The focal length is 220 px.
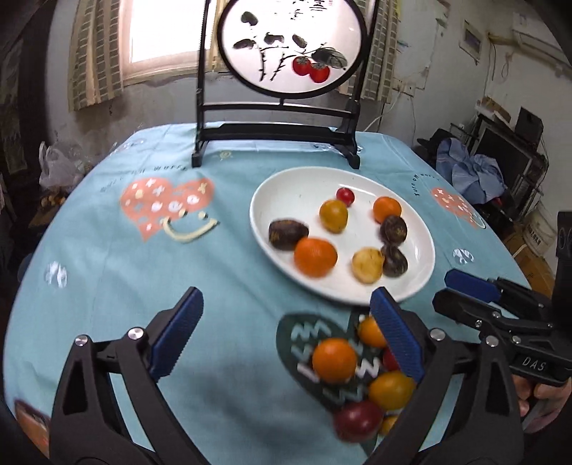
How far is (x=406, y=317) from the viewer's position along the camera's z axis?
0.080 metres

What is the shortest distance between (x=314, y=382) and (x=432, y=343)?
0.133 metres

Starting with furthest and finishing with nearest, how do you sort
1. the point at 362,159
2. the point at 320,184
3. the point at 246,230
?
the point at 362,159, the point at 320,184, the point at 246,230

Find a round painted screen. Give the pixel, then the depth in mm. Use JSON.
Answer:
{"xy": [291, 47], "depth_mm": 328}

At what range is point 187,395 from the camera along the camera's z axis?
0.419 feet

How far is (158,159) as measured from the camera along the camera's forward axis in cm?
39.2

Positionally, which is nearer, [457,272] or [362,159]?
[457,272]

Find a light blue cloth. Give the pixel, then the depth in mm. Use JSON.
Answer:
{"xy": [107, 272], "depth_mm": 190}

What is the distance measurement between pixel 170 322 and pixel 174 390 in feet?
0.390

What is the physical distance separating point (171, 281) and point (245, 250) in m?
0.093

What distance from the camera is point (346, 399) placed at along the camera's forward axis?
0.467 ft

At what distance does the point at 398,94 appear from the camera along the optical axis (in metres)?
0.968

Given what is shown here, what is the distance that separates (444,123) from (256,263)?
61.71 inches

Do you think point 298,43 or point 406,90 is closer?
point 298,43

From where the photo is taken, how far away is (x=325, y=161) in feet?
1.528

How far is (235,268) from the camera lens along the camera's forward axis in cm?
23.2

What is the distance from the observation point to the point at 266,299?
208 mm

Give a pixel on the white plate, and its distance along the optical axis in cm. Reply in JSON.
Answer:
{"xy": [297, 193], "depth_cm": 33.9}

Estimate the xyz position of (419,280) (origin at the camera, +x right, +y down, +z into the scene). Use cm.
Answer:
(15.3, 6.2, 21.4)

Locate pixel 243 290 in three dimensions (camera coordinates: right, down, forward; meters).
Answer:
(-0.043, 0.065, 0.213)

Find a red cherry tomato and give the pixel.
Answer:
(345, 196)
